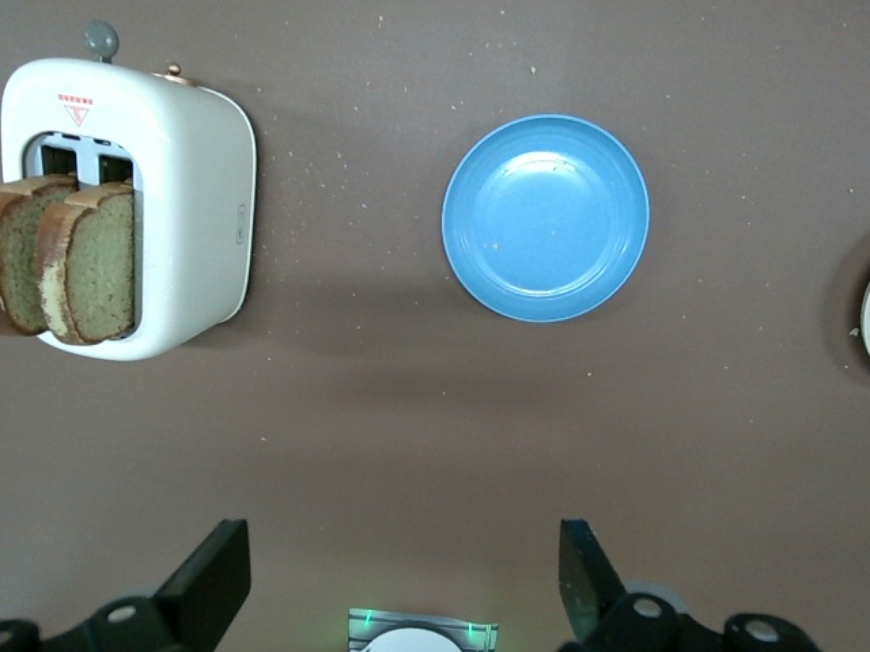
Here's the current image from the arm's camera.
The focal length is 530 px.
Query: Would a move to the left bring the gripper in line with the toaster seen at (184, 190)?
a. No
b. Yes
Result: b.
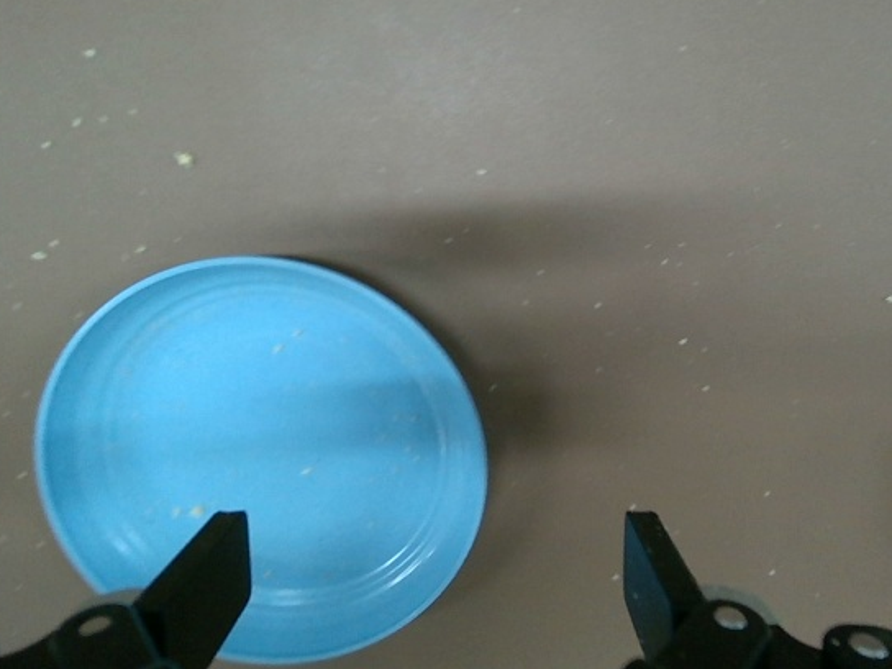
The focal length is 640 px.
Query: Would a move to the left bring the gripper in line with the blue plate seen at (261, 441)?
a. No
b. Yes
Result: b.
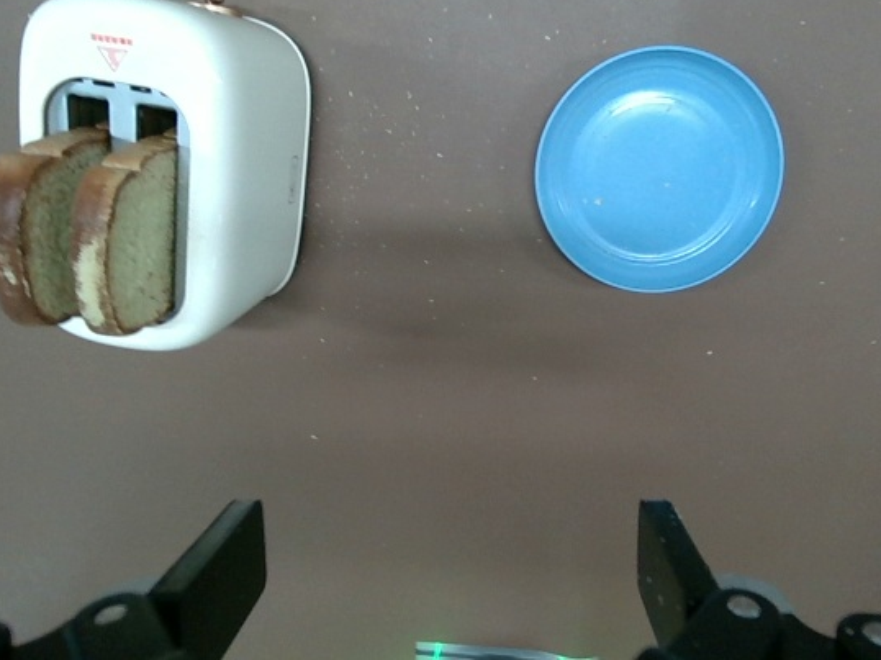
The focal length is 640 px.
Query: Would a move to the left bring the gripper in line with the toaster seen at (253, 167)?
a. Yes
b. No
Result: a.
